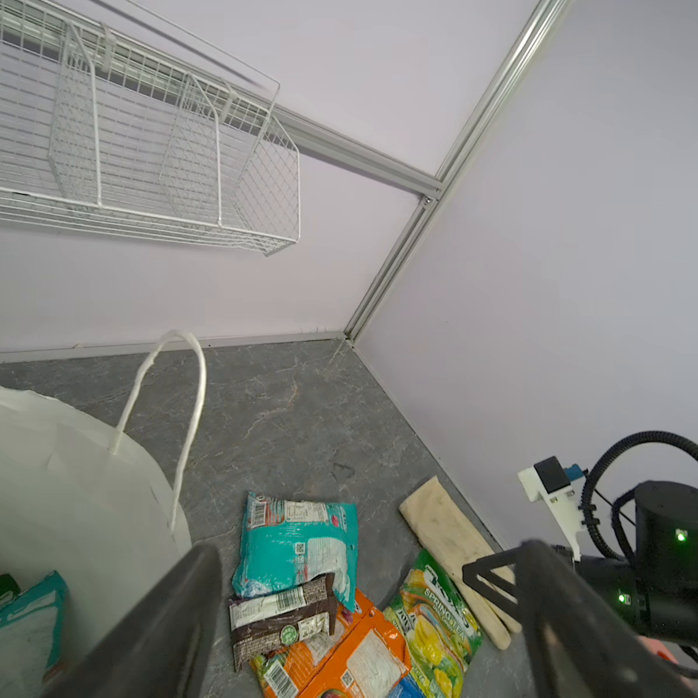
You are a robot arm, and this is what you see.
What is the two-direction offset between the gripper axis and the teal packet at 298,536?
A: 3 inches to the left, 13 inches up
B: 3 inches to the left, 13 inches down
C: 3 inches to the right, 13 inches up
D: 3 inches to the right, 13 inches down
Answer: B
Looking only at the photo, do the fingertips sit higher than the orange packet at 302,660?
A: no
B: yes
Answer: B
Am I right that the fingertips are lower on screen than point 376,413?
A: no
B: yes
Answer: B
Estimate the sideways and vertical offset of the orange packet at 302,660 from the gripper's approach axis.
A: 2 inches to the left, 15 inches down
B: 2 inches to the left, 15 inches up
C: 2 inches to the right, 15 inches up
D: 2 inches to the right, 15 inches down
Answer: A
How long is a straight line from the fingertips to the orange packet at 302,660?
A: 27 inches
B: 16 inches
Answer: B
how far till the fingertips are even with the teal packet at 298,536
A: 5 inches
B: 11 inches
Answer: B
